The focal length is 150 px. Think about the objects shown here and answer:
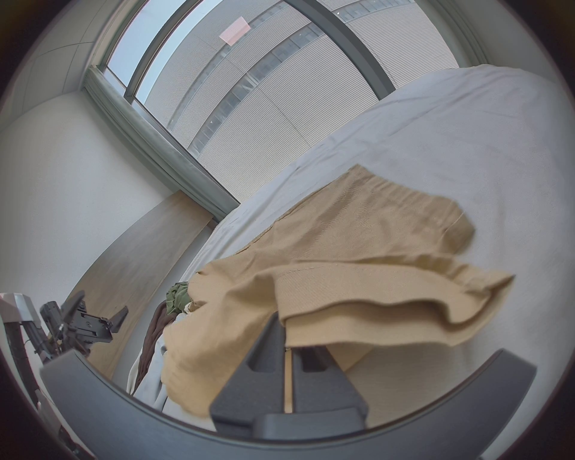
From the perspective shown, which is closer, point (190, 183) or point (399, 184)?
point (399, 184)

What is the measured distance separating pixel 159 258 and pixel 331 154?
1.084m

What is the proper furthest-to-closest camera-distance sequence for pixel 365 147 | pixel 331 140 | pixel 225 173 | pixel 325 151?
pixel 225 173
pixel 331 140
pixel 325 151
pixel 365 147

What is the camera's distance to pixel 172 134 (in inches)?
40.91

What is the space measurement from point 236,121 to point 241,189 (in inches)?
21.13

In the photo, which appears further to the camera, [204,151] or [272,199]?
[204,151]

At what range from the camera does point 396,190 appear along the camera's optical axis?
6.17 inches

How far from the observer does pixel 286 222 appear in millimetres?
299

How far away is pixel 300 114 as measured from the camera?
36.18 inches

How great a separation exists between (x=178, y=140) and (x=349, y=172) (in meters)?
1.522

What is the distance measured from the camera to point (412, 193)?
5.29 inches

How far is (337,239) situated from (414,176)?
12.5cm

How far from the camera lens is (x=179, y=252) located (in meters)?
0.918

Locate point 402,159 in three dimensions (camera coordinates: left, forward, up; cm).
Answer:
(-17.0, 18.5, 10.6)

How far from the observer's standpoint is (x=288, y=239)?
9.41 inches

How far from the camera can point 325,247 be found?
0.592 ft

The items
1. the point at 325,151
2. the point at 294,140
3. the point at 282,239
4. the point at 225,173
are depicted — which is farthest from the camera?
the point at 225,173

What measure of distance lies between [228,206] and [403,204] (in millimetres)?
1265

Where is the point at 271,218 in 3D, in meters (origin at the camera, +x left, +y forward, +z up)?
(0.040, 0.396, 0.033)

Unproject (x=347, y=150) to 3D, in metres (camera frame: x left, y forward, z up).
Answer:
(-0.161, 0.372, 0.216)

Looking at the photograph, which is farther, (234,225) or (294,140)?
(294,140)

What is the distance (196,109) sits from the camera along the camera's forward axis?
3.079 feet

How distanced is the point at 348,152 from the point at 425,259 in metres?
0.354
